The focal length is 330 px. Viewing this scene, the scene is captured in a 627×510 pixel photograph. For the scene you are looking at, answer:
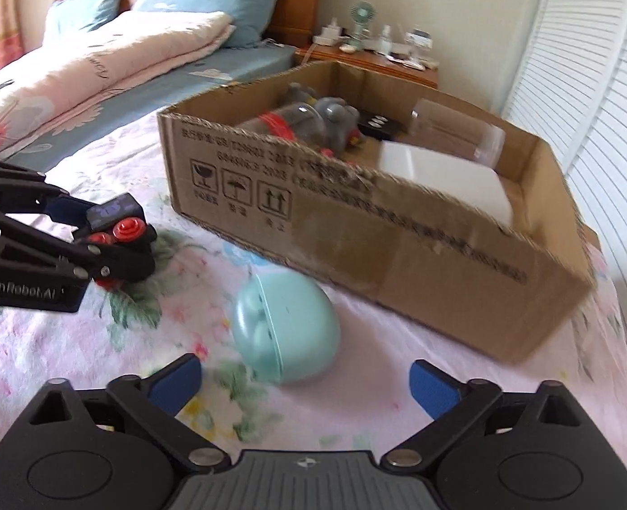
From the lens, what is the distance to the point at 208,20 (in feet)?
2.807

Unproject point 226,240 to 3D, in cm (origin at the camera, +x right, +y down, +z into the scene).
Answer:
(-5.6, -1.0, 21.1)

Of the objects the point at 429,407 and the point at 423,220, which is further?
the point at 423,220

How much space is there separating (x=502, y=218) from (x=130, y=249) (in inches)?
8.50

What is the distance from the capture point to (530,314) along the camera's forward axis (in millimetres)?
136

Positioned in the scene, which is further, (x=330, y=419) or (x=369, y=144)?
(x=369, y=144)

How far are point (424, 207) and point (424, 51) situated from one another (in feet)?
3.879

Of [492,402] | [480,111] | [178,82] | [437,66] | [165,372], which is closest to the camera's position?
[492,402]

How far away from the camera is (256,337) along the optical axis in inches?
5.65

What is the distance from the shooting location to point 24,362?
12.8cm

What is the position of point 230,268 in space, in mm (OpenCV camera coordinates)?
(-49, 7, 195)

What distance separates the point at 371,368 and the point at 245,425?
2.66 inches

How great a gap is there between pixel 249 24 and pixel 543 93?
0.994 m

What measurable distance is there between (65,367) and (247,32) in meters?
1.180

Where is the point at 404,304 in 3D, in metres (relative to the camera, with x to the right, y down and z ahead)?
(0.048, 0.026, 0.174)

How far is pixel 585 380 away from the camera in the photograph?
0.160 meters

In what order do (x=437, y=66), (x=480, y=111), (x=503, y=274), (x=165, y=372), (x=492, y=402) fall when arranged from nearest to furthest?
(x=492, y=402), (x=165, y=372), (x=503, y=274), (x=480, y=111), (x=437, y=66)

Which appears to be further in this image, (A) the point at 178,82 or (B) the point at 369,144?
(A) the point at 178,82

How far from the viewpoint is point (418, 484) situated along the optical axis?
1.80 inches

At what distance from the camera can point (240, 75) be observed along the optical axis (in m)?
0.789

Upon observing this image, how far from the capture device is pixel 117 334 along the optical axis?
0.153 m

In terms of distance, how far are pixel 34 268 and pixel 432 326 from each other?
19.1 cm

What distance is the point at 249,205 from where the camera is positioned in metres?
0.183
